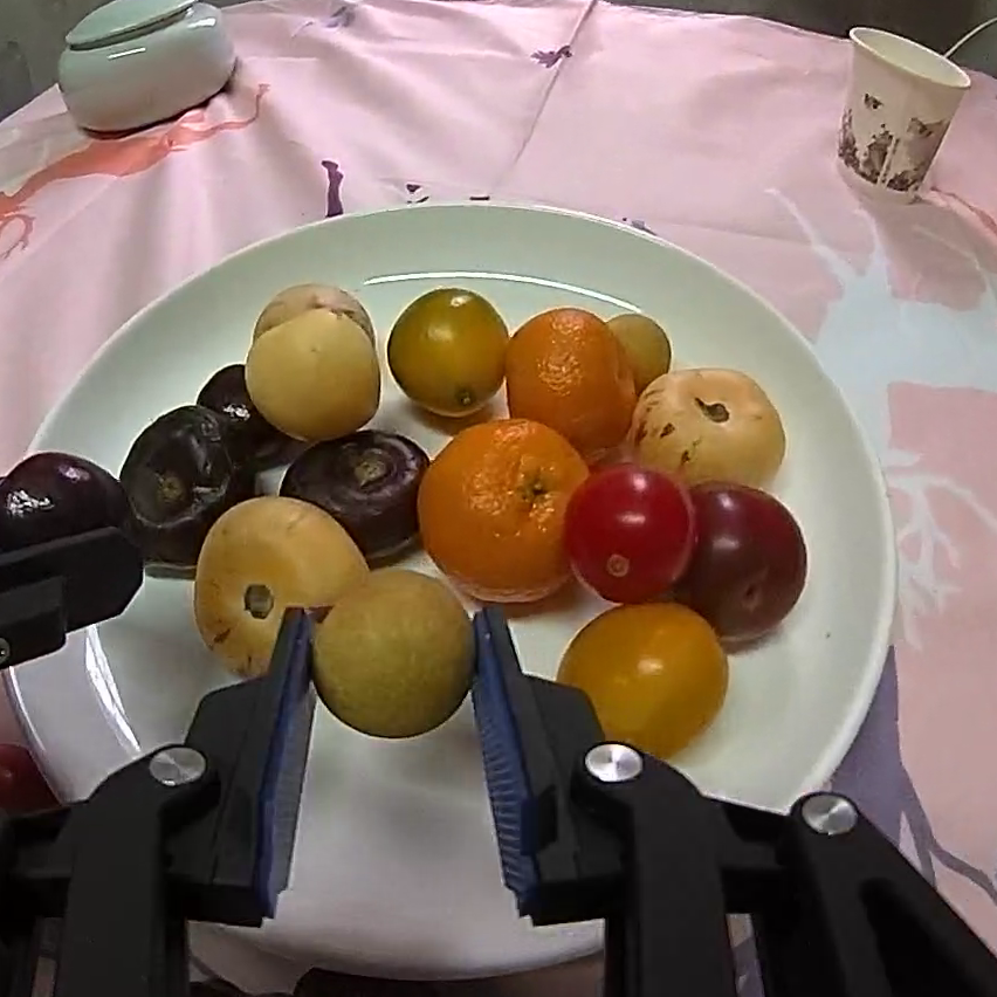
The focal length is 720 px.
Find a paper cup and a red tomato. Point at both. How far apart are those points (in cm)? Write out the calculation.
Paper cup: at (905, 91), depth ≈ 26.0 cm
Red tomato: at (631, 520), depth ≈ 14.4 cm
Offset in the image plane ≈ 28.1 cm
Depth offset = 26.0 - 14.4 = 11.6 cm
Straight-line distance = √(offset in the image plane² + depth offset²) = √(28.1² + 11.6²) = 30.4 cm
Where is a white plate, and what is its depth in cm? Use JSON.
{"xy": [397, 884], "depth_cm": 14.2}
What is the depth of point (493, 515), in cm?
16.9
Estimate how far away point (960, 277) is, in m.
0.26
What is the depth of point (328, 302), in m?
0.23
